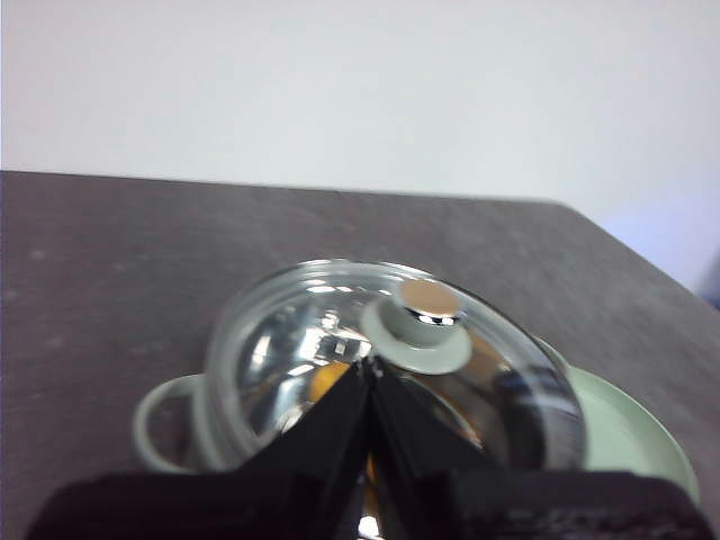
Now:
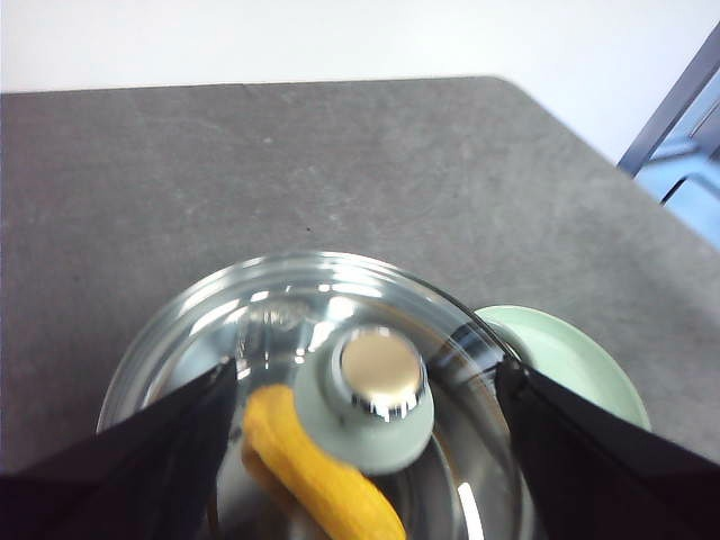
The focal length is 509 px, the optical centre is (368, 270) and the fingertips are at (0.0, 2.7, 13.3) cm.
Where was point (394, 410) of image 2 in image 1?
[436, 319]
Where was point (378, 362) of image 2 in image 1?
[427, 296]
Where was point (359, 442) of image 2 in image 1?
[408, 350]
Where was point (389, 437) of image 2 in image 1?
[430, 352]
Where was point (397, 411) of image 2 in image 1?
[438, 320]
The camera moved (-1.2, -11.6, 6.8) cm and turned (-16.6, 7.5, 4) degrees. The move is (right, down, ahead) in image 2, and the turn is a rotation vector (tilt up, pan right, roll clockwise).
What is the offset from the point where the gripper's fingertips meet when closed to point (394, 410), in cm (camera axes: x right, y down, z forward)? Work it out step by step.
Same point in image 1: (436, 319)
Lens distortion: small
Without the rotation = (436, 319) rotated by (16.6, -7.5, -4) degrees = (367, 168)
Disparity in y = 168 - 410 = -242 px
Pixels from centre = 168 - 270 = -102 px
Depth = (focal length * move down - pixels from centre * move ahead) / disparity = (509 * (-11.6) - (-102) * 6.8) / (-242) = (-5904.4 - (-693.6)) / (-242) = -5210.8 / (-242) = 21.5 cm
Right of the camera = (x - centre x) * depth / focal length = (394 - 368) * 21.5 / 509 = 1.1 cm
Down from the camera = (y - centre y) * depth / focal length = (410 - 270) * 21.5 / 509 = 5.9 cm
From the fingertips = (right, down, depth) - fingertips = (1.1, 5.9, 21.5) - (0.0, 2.7, 13.3) = (1.1, 3.2, 8.2) cm
Would closing now pinch that exact spot? no
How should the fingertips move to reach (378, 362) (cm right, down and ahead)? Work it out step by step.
Same point in image 1: (427, 296)
Lens distortion: small
Without the rotation = (427, 296) rotated by (16.6, -7.5, -4) degrees = (357, 144)
Disparity in y = 144 - 362 = -218 px
Pixels from centre = 144 - 270 = -126 px
Depth = (focal length * move down - pixels from centre * move ahead) / disparity = (509 * (-11.6) - (-126) * 6.8) / (-218) = (-5904.4 - (-856.8)) / (-218) = -5047.6 / (-218) = 23.2 cm
Right of the camera = (x - centre x) * depth / focal length = (378 - 368) * 23.2 / 509 = 0.5 cm
Down from the camera = (y - centre y) * depth / focal length = (362 - 270) * 23.2 / 509 = 4.2 cm
From the fingertips = (right, down, depth) - fingertips = (0.5, 4.2, 23.2) - (0.0, 2.7, 13.3) = (0.5, 1.5, 9.9) cm
Would closing now pinch that exact spot? no
